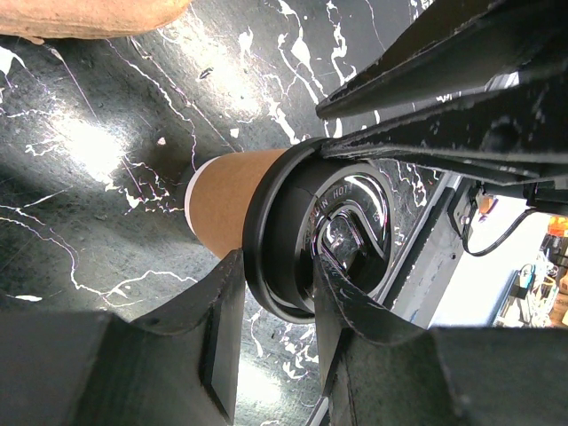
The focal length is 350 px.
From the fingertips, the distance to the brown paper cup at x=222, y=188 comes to 0.05 m.
